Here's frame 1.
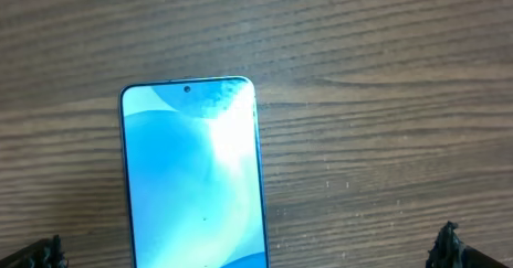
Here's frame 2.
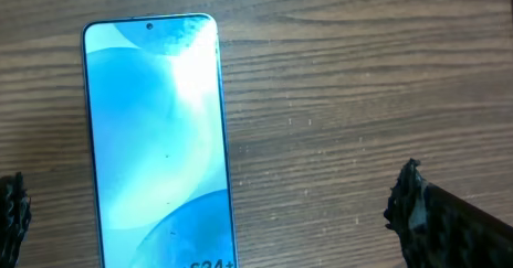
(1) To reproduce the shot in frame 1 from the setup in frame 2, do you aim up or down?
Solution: up
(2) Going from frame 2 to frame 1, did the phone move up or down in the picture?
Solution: down
